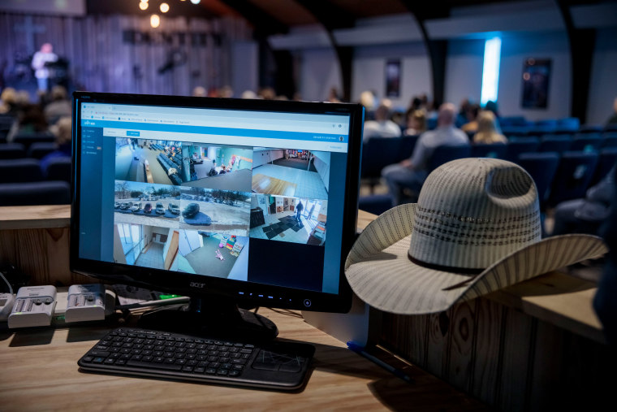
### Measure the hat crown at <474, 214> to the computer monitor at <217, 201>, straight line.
Roughly 0.42 m.

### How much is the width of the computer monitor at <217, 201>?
Roughly 0.46 m.

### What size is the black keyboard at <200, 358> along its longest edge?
Roughly 0.34 m.

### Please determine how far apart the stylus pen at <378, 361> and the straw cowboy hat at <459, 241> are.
Roughly 0.27 m.

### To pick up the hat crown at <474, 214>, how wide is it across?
Roughly 0.19 m.

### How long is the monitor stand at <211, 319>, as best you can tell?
Roughly 0.23 m.

